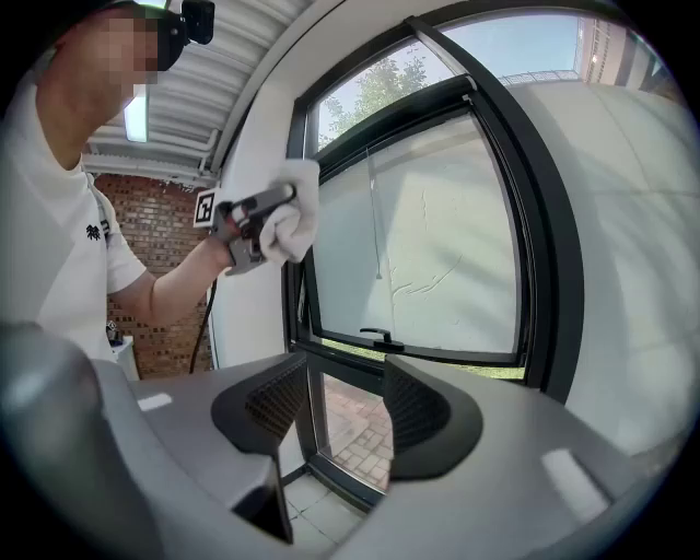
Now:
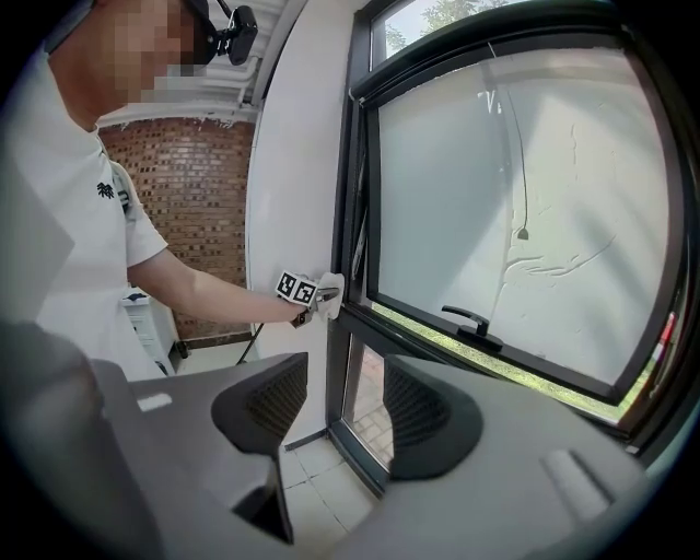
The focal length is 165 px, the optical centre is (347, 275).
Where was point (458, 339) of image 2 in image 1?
[376, 349]
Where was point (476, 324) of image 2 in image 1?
[382, 335]
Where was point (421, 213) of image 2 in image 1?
[338, 268]
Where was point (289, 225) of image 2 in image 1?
[248, 286]
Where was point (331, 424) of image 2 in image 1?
[310, 459]
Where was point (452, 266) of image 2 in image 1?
[362, 300]
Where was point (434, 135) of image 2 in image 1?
[341, 214]
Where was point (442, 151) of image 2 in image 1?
[345, 226]
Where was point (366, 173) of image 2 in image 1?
hidden
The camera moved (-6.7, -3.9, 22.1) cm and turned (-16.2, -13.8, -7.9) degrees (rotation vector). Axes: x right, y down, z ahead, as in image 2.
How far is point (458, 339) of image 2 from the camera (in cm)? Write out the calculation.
Match in image 1: (376, 349)
Lens distortion: too large to triangulate
Estimated depth ≈ 35.4 cm
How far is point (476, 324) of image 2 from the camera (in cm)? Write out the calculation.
Match in image 1: (382, 335)
Lens distortion: too large to triangulate
Estimated depth ≈ 32.9 cm
